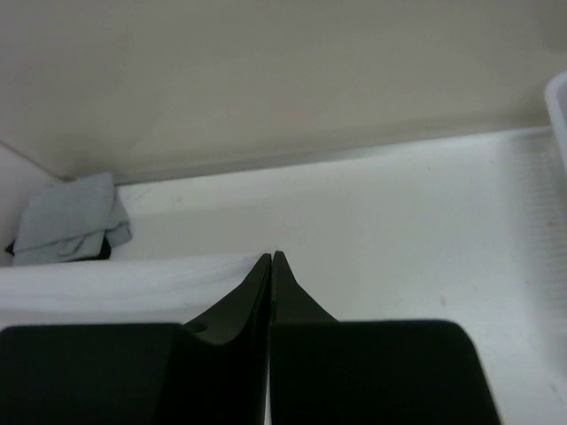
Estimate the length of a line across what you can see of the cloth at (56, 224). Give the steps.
True size ≈ 21.8 cm
Edge pixels: (17, 235), (123, 208)
Size in the image = √((123 − 17)² + (235 − 208)²) = 109 px
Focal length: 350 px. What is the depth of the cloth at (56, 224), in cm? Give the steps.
Depth = focal length × true size ÷ size in the image = 350 × 21.8 ÷ 109 = 70.0 cm
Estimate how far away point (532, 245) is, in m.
0.460
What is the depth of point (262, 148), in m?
0.648
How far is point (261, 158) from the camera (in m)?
0.667
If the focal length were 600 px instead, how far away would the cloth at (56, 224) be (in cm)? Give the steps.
Depth = focal length × true size ÷ size in the image = 600 × 21.8 ÷ 109 = 120.0 cm
